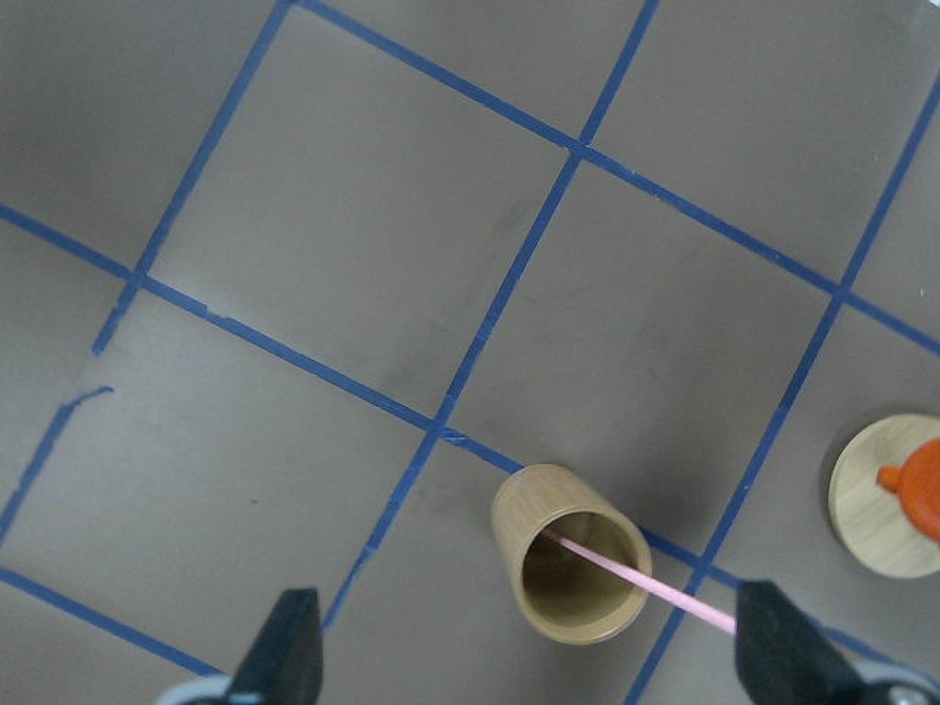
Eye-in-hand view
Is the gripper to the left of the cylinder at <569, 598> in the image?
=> Yes.
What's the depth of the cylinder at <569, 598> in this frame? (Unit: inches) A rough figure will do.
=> Depth: 18 inches.
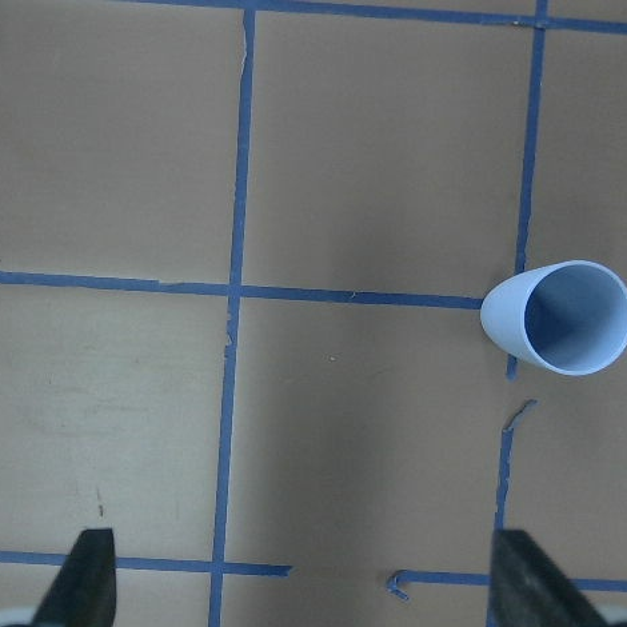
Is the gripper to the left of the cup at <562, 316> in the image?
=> Yes.
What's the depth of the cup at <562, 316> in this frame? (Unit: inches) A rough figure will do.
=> Depth: 20 inches.
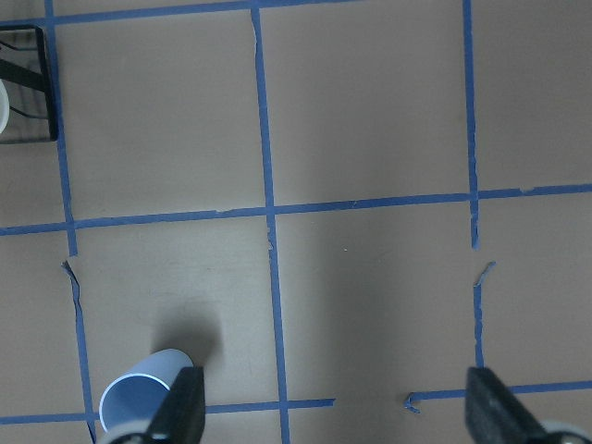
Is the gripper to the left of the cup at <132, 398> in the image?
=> No.
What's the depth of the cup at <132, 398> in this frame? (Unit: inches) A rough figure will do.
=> Depth: 19 inches.
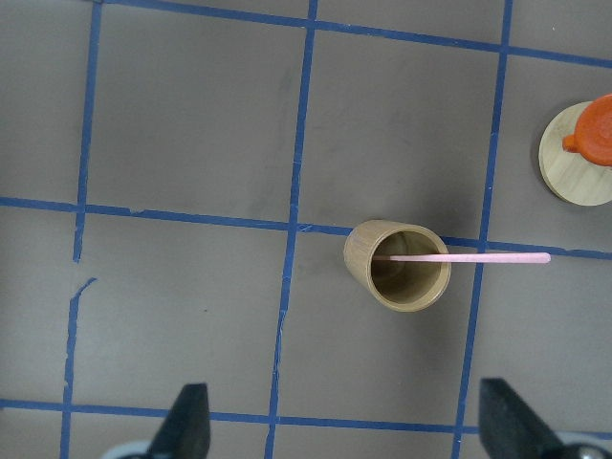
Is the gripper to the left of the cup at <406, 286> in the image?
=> Yes.
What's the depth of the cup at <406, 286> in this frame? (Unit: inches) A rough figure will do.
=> Depth: 19 inches.
